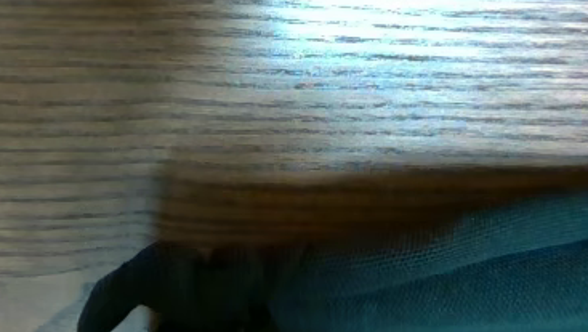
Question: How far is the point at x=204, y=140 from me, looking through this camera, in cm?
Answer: 13.2 cm

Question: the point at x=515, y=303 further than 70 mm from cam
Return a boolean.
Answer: True

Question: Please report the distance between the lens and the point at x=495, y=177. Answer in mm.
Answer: 144 mm

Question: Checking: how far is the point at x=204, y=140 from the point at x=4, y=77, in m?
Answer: 0.053 m

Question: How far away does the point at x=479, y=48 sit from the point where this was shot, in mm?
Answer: 132 mm

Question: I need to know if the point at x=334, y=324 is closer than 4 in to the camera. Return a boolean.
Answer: False

